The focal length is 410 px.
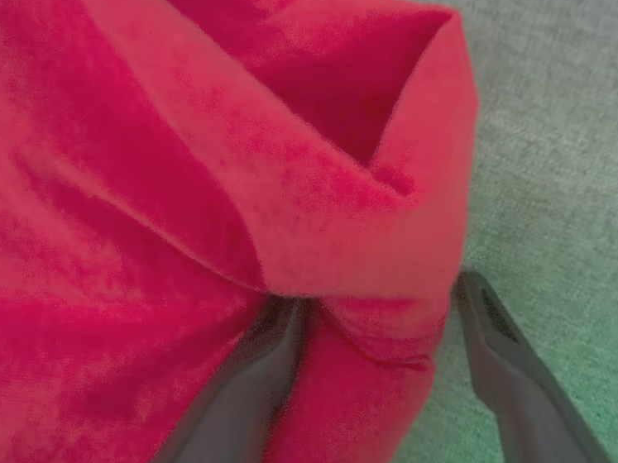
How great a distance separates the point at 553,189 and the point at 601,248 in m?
0.02

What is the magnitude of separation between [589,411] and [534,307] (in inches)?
1.07

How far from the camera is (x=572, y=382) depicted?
0.270ft

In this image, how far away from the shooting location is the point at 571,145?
0.08m

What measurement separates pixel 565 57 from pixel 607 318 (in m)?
0.06

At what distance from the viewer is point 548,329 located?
8.2 centimetres

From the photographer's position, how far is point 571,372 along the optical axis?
0.08 meters

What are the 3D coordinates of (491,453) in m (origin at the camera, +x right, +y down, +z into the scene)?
(0.041, 0.051, 0.089)

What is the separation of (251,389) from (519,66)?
8.3 centimetres

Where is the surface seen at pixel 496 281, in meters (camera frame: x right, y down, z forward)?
(0.040, 0.011, 0.084)

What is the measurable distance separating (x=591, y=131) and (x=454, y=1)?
0.04 meters

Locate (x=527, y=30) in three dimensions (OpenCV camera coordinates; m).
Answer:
(0.045, -0.042, 0.076)

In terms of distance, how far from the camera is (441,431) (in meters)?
0.09

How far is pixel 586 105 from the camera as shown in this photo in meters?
0.07

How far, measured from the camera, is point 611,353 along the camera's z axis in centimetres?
8.0

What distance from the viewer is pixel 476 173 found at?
8.2 cm

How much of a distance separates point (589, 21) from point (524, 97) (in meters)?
0.02

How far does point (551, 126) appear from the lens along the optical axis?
0.08 metres
